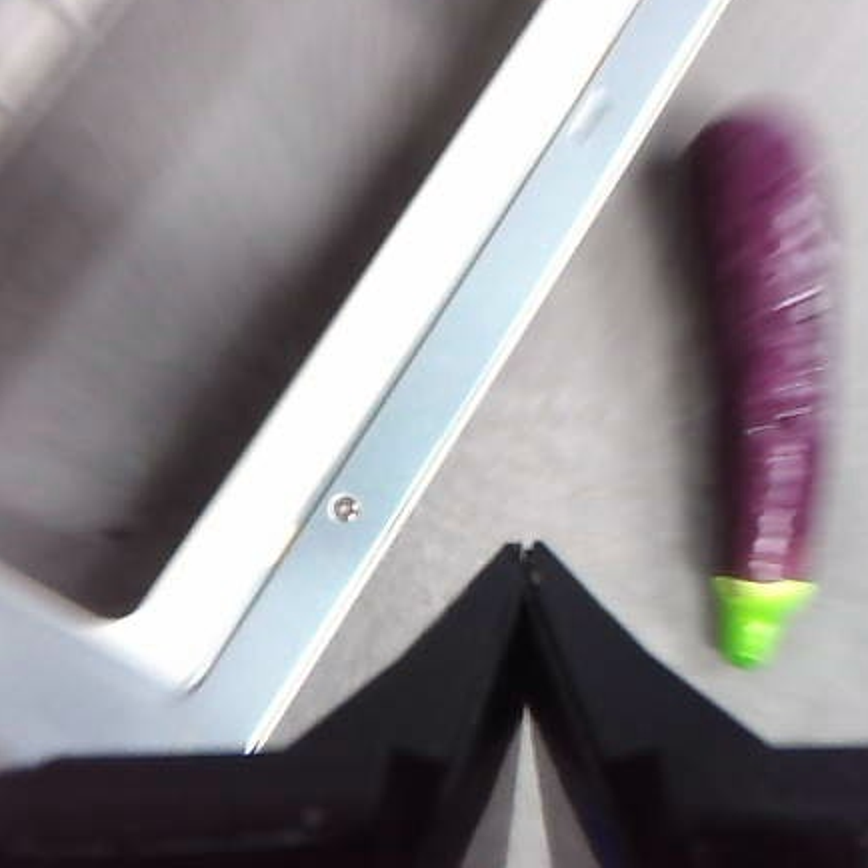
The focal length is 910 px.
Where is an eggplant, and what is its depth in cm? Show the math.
Location: (763, 377)
Opposite edges: (717, 389), (829, 383)
Apparent size = √((829 - 717)² + (389 - 383)²) = 112 px
Actual size ≈ 3.4 cm
Depth = focal length · actual size / apparent size = 910 · 3.4 / 112 = 27.6 cm
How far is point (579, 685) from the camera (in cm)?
8.8
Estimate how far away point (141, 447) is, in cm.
26.3
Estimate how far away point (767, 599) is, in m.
0.281
